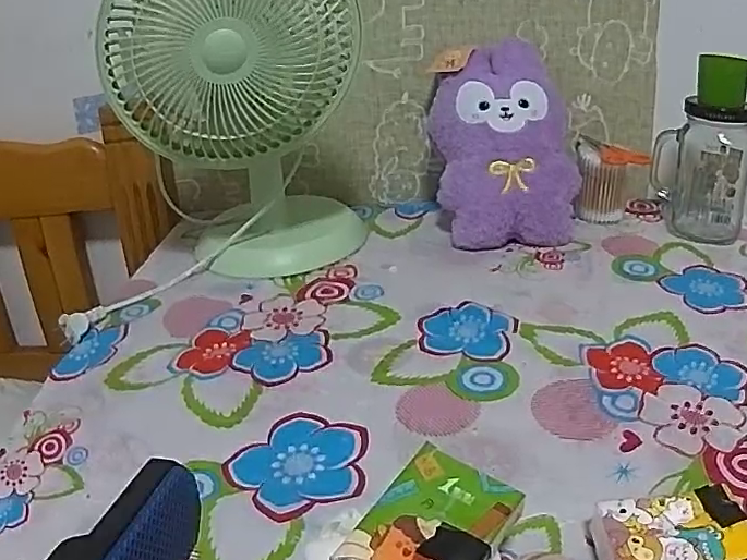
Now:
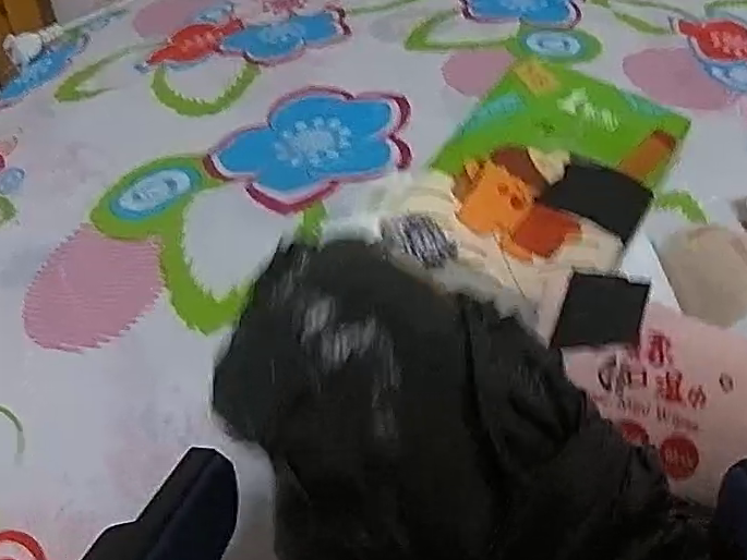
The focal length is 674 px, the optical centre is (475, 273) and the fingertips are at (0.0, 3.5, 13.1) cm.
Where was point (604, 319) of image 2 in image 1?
out of view
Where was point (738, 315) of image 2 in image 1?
out of view
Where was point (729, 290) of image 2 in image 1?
out of view
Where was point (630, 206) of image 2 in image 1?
[473, 555]
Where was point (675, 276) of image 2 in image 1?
out of view
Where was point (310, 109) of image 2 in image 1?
[298, 434]
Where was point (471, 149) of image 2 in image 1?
[382, 518]
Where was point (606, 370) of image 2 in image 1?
out of view
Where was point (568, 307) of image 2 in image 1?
out of view
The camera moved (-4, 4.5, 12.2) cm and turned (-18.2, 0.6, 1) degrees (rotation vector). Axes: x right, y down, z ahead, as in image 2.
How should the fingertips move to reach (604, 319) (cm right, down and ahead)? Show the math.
Same point in image 1: out of view, so can't triangulate
Estimated depth ≈ 13.6 cm
Right of the camera = (x - centre x) * depth / focal length = (604 - 475) * 13.6 / 674 = 2.6 cm
Down from the camera = (y - centre y) * depth / focal length = (319 - 273) * 13.6 / 674 = 0.9 cm
From the fingertips = (right, down, depth) - fingertips = (2.6, 0.9, 13.6) - (0.0, 3.5, 13.1) = (2.6, -2.6, 0.5) cm
Between the fingers? no
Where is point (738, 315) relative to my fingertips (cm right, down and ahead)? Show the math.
Same point in image 1: out of view, so can't triangulate
Estimated depth ≈ 16.8 cm
Right of the camera ≈ 6.9 cm
Down from the camera ≈ 1.1 cm
From the fingertips = (right, down, depth) - fingertips = (6.9, 1.1, 16.8) - (0.0, 3.5, 13.1) = (6.9, -2.4, 3.7) cm
Between the fingers? no
